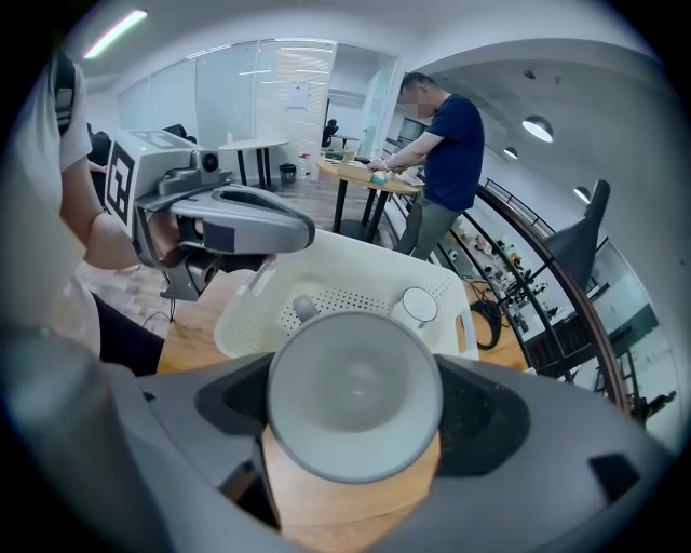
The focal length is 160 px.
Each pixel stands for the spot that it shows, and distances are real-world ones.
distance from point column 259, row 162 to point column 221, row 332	2.52 m
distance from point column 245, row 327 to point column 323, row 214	1.96 m
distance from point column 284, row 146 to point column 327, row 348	3.09 m
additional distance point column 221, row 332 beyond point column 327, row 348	0.07 m
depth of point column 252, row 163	2.10 m
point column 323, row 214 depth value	1.96 m
